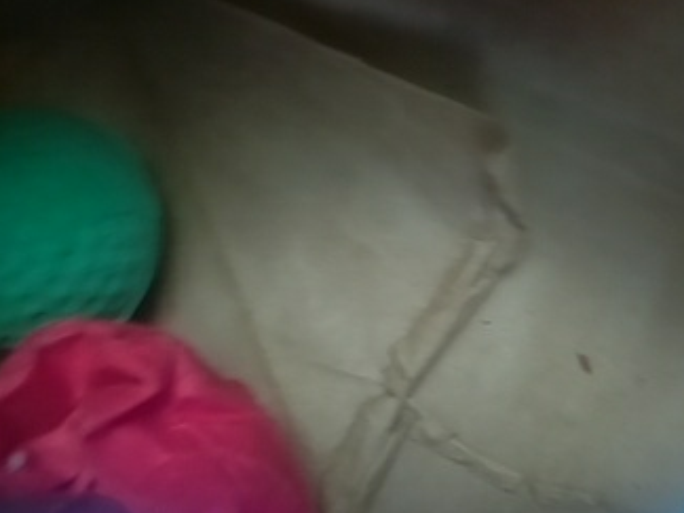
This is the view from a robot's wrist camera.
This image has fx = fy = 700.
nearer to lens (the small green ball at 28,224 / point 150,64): the small green ball at 28,224
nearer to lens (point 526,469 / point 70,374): point 70,374
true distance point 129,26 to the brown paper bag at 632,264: 4in
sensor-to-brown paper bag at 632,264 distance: 5in
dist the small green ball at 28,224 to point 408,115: 3in
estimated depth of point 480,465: 5in
